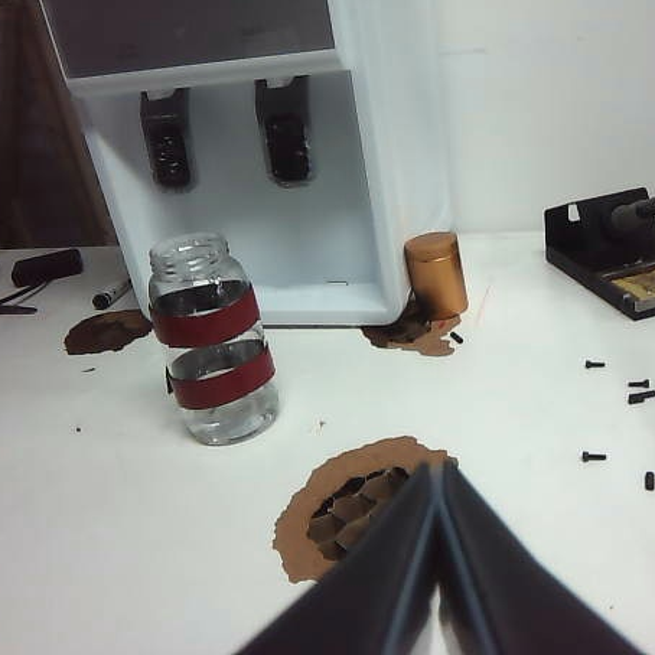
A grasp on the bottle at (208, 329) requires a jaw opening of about 5.9 cm.
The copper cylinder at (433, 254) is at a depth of 55.7 cm.
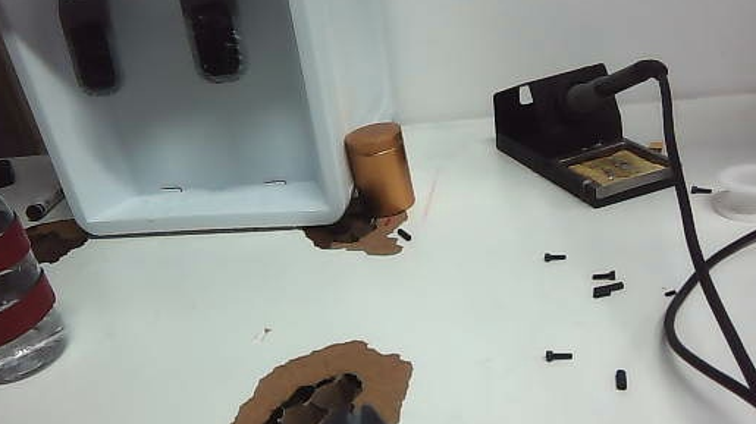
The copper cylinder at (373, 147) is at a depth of 53.2 cm.
